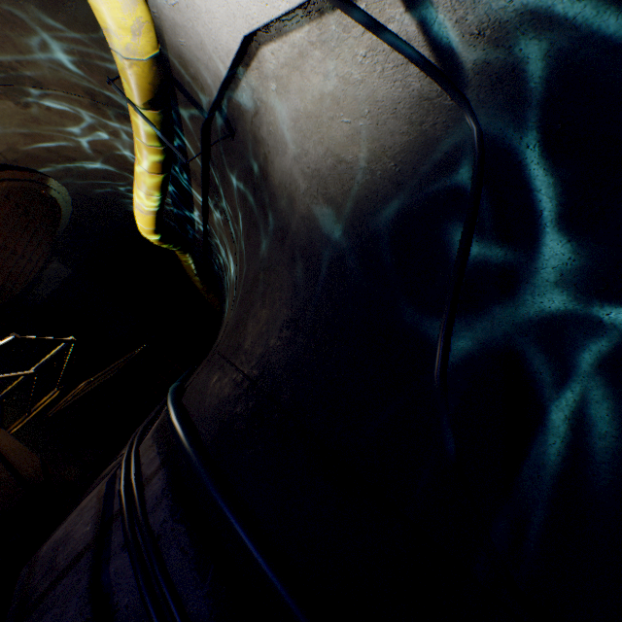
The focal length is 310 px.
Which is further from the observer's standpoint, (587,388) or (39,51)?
(39,51)

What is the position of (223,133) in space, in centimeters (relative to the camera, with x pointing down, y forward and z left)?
(-180, 316, 89)

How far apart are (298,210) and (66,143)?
16.3 feet

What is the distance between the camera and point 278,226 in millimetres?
2662

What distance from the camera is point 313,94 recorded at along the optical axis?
1.97 metres

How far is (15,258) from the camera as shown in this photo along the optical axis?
602 cm

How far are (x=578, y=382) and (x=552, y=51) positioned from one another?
4.19 feet

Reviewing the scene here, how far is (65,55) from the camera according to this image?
3.48m

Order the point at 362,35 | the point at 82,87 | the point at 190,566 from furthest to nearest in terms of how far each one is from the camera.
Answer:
the point at 82,87 > the point at 190,566 > the point at 362,35

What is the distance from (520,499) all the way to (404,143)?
1.76 meters

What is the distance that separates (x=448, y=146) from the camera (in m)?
1.49

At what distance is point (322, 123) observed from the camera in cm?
200

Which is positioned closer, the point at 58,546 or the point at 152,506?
the point at 152,506

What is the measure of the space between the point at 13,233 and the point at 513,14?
25.8 feet

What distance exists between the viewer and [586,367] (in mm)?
1280

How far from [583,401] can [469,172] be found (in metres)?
1.11

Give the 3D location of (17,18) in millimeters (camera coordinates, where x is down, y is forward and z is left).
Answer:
(-2918, 3107, 2928)

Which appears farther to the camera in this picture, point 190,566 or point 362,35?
point 190,566

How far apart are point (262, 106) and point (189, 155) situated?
196 cm

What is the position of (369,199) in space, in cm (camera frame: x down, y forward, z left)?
(-67, 186, -35)

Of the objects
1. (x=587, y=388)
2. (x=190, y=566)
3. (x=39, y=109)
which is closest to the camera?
(x=587, y=388)

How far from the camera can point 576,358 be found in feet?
4.26

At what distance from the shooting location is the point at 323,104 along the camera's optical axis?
1940mm
